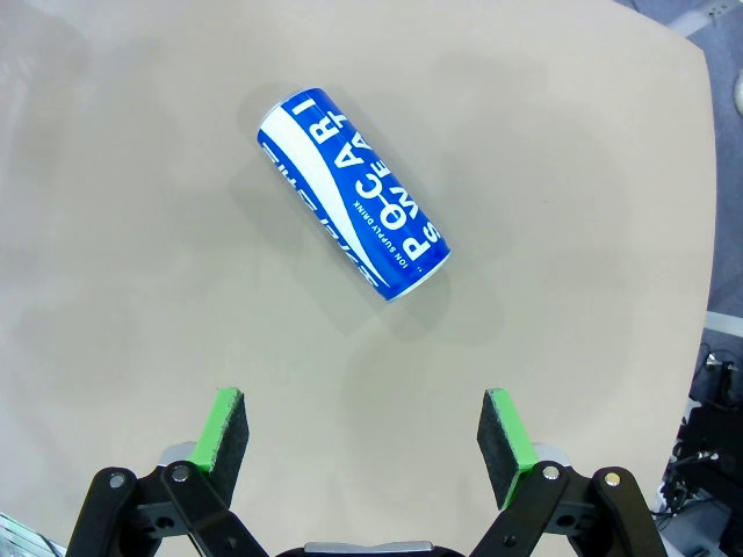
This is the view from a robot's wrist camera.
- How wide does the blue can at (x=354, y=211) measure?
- 51 mm
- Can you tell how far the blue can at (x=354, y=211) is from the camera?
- 229 mm from the camera.
